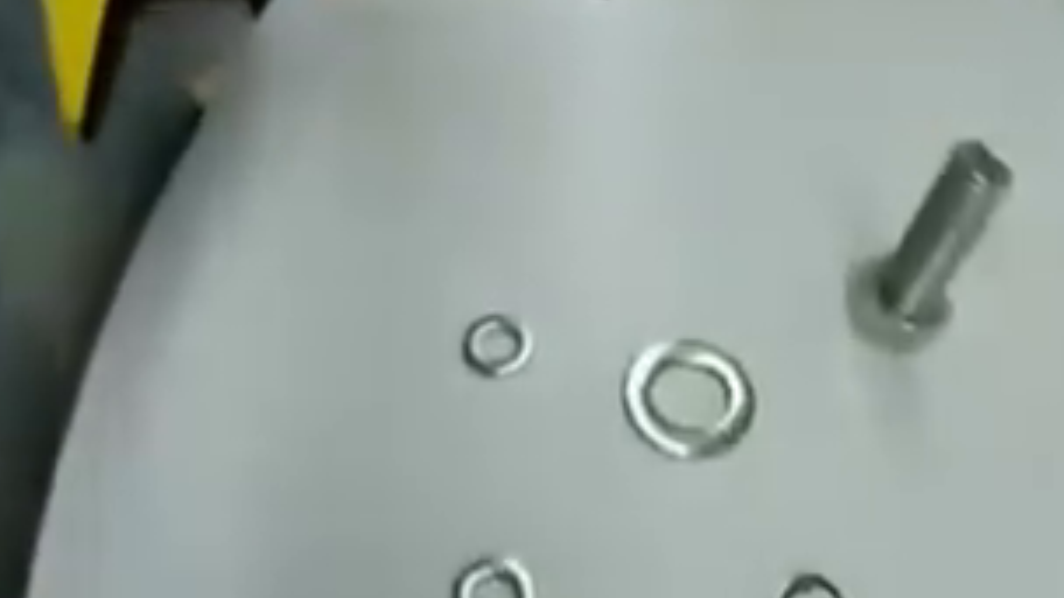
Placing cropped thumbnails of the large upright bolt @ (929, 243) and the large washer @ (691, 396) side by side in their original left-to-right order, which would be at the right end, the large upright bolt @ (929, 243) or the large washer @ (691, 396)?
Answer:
The large upright bolt
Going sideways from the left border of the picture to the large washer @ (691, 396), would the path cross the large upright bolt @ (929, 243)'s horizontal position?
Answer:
No
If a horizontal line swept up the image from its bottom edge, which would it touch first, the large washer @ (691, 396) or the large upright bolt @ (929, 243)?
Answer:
The large washer
